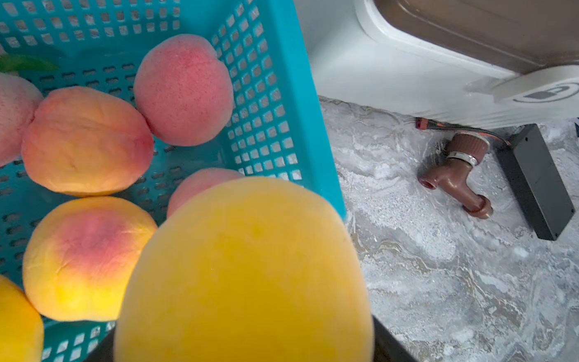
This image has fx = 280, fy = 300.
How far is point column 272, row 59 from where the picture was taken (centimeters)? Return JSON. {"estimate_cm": 17.7}
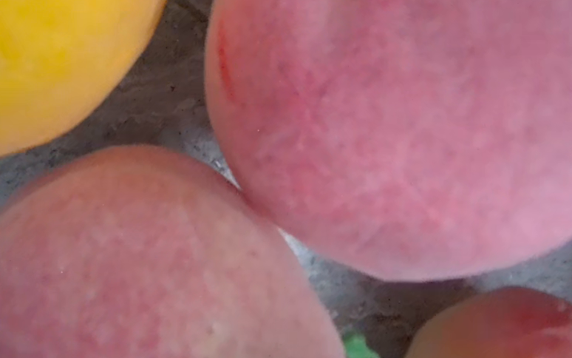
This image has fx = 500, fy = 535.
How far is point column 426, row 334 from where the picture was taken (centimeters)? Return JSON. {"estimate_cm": 14.6}
